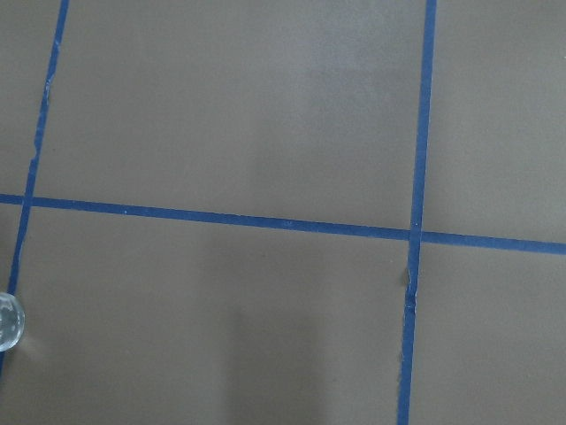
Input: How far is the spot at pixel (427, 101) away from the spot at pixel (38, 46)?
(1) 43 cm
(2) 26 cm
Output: 1
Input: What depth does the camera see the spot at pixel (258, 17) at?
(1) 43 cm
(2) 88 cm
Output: 1
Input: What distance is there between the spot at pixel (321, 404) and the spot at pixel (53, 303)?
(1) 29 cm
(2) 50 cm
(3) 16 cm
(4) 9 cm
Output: 1
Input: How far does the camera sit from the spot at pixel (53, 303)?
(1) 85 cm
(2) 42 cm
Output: 2
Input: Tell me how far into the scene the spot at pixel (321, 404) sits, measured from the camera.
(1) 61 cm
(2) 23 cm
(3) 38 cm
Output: 3
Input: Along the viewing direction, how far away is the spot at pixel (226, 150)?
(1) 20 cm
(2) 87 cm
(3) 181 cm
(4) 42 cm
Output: 4
